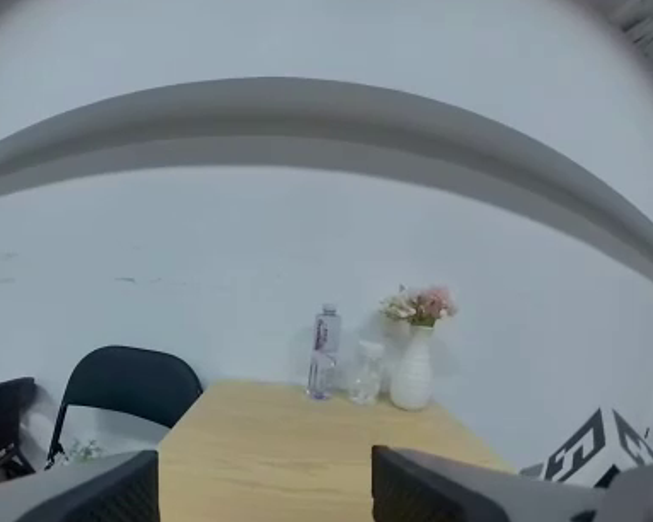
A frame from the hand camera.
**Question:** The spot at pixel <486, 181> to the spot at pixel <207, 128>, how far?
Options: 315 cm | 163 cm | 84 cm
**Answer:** 84 cm

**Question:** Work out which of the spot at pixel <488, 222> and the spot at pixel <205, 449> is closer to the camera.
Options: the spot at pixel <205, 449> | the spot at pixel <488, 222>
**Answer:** the spot at pixel <205, 449>

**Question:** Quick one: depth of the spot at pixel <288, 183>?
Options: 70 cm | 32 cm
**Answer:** 70 cm

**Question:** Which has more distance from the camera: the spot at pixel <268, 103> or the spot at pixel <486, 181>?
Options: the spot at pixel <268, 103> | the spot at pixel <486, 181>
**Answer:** the spot at pixel <486, 181>

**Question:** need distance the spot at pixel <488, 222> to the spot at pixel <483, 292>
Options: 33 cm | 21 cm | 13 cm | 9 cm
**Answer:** 21 cm

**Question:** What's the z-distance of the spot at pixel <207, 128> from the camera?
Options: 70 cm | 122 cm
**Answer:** 70 cm

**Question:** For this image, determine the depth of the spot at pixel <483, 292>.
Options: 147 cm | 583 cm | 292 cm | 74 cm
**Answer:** 74 cm

